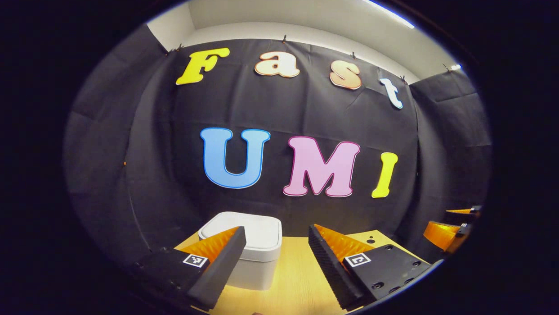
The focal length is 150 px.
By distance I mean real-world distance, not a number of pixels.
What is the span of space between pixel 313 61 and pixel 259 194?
83.0 centimetres

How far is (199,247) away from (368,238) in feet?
3.117

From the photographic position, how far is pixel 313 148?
2.072ft

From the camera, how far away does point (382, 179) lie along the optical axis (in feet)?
2.131

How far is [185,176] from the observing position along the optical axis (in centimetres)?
64.6

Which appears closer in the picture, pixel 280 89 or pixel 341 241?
pixel 341 241

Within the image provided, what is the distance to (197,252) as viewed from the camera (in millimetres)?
71

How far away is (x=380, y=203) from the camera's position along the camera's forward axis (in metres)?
0.666

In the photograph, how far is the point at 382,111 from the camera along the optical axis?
60.6cm

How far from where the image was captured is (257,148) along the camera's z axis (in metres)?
0.629

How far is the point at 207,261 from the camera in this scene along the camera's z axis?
2.33 inches

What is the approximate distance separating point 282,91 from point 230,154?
0.412 metres

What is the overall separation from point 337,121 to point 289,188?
1.376 feet

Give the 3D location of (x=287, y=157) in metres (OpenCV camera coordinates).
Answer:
(0.034, 0.002, 0.639)

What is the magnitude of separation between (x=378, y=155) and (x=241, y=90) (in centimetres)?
78.8

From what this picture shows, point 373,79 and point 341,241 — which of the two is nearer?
point 341,241

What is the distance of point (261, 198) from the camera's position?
2.167 ft

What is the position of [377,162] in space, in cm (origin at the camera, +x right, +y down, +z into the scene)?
(52.1, 2.4, 63.9)

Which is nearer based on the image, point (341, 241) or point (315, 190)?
point (341, 241)

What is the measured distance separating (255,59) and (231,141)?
1.710 feet

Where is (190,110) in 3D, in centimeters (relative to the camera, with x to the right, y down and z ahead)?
(-45.8, -27.8, 60.3)
